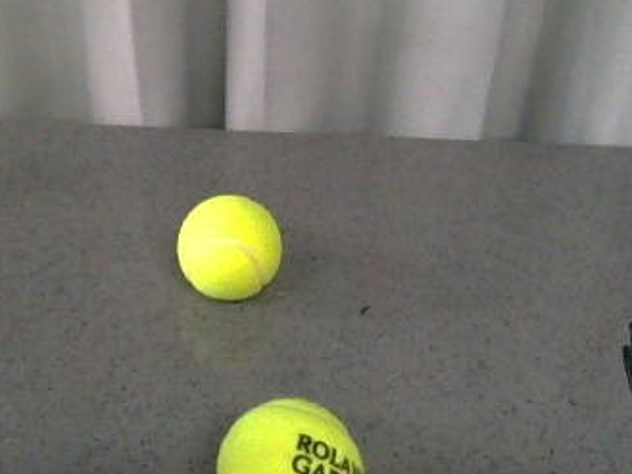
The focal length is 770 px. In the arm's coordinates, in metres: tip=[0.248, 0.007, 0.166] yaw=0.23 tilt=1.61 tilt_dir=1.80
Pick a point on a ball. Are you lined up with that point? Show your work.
Ball: at (291, 471)
Where the gripper would land if it went straight down: below the picture
Error right in the picture ≈ 0.011 m
Error up in the picture ≈ 0.143 m
Picture right, in the arm's axes = (cos(yaw), sin(yaw)) = (cos(0.23), sin(0.23)) = (0.974, 0.228)
Picture up, in the arm's axes = (-sin(yaw), cos(yaw)) = (-0.228, 0.974)
Move = error right × picture right + error up × picture up = 0.011 × (0.974, 0.228) + 0.143 × (-0.228, 0.974) = (-0.022, 0.142) m
Goal = tip + move = (0.248, 0.007) + (-0.022, 0.142) = (0.226, 0.149) m
Length of the move = √((-0.022)² + 0.142²) = 0.144 m
Lined up (within 0.02 m)? 0.144 ≥ 0.02, so no
